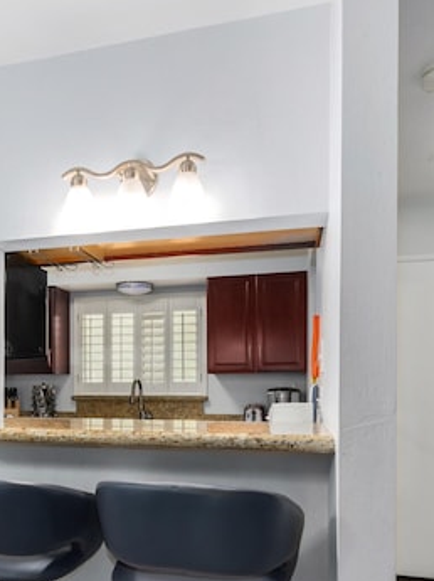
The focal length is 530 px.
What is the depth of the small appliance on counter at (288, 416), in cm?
174.8
